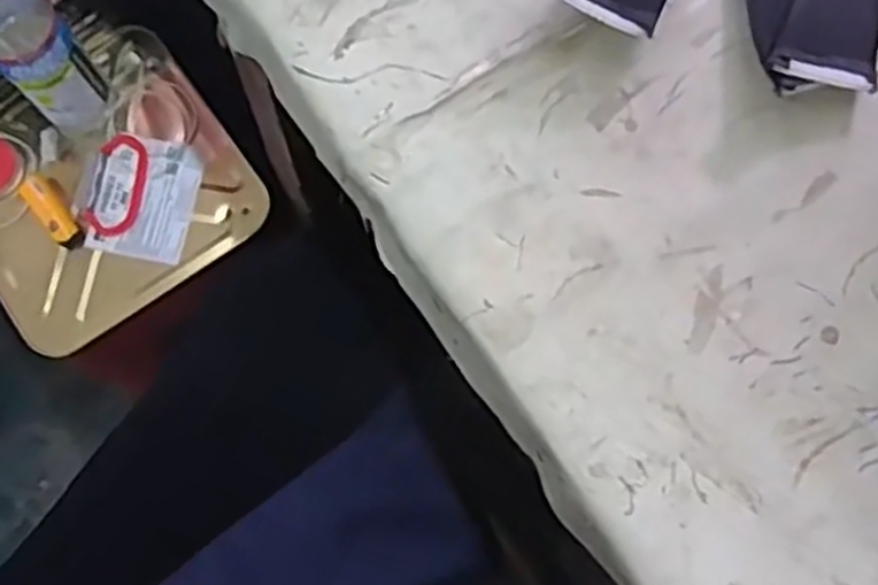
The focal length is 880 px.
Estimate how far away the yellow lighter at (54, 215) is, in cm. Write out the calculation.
Edge pixels: (27, 174), (76, 246)
Actual span ≈ 7.5 cm
Apparent span = √((76 − 27)² + (246 − 174)²) = 87 px
Distance from the camera = focal length × actual span / apparent span = 880 × 7.5 / 87 = 75.9 cm
